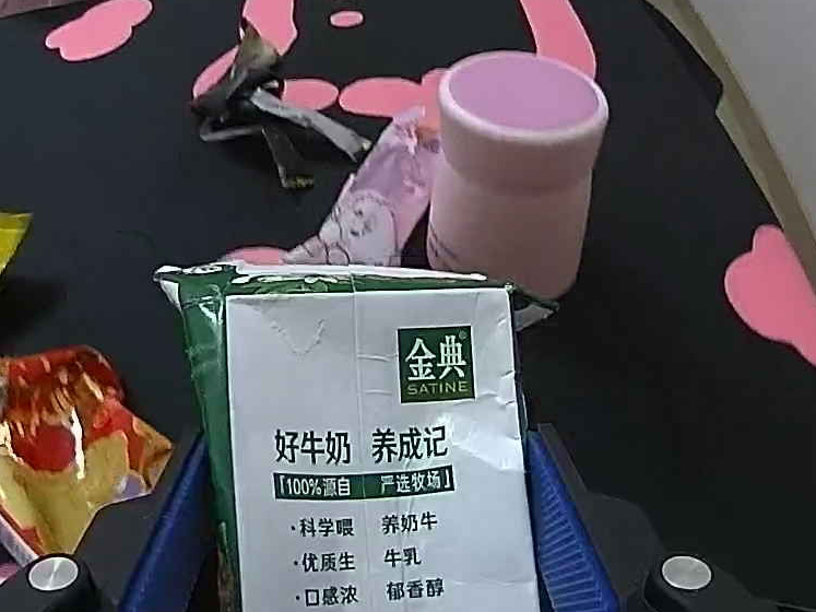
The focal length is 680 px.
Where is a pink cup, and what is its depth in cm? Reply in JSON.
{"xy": [520, 119], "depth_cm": 17.7}
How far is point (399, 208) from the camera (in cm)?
23.0
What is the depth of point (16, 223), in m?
0.225
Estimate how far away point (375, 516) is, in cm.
9.9
